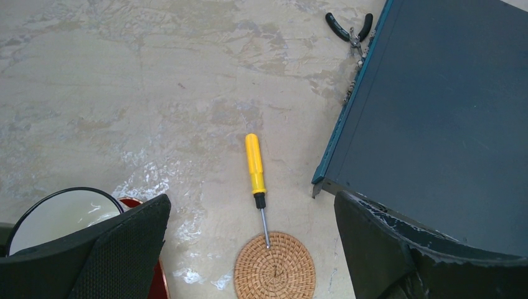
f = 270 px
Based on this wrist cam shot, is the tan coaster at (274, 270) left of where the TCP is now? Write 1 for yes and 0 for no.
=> 0
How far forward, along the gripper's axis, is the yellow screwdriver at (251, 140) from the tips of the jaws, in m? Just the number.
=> 0.17
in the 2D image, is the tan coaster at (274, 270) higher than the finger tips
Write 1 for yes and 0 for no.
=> 0
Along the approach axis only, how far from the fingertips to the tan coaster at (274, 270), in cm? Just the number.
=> 3
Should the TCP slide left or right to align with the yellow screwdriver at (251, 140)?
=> left
